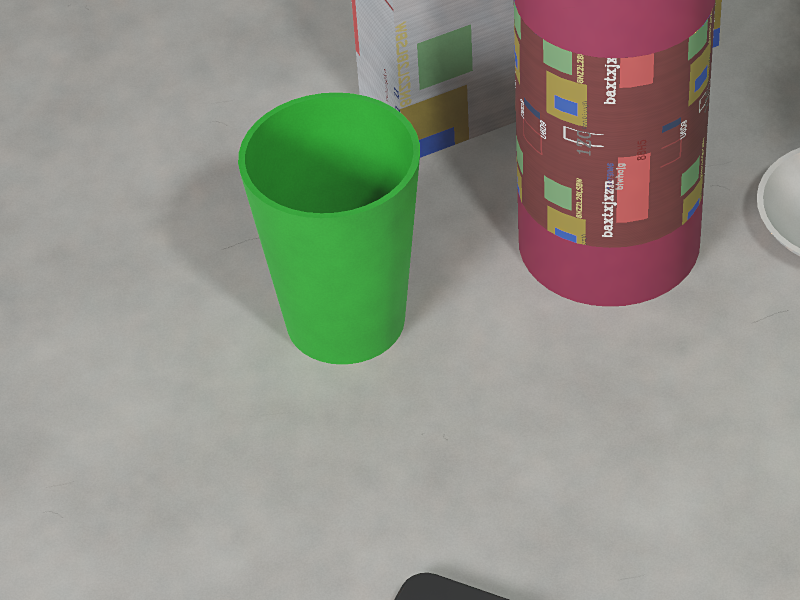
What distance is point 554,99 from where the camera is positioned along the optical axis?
1.02m

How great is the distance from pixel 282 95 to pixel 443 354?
20.2 centimetres

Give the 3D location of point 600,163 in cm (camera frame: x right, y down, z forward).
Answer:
(8.9, -6.1, 103.7)

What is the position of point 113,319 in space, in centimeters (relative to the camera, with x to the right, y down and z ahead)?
(-13.7, 0.9, 111.5)

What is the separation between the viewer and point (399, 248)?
104.2 cm

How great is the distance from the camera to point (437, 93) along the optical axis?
3.786 feet

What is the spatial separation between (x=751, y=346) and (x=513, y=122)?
189 millimetres

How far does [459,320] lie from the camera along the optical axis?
1103mm

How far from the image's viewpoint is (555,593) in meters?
0.99

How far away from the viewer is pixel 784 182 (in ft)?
3.73

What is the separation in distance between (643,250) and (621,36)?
13.2 cm

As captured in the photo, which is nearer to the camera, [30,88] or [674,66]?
[674,66]

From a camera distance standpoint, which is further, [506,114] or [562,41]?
[506,114]

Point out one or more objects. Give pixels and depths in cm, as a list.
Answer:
- cup (339, 253): 102.0 cm

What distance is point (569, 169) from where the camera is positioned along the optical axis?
3.432 feet

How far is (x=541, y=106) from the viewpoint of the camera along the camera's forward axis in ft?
3.38

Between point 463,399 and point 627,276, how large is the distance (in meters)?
0.10

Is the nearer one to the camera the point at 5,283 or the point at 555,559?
the point at 555,559
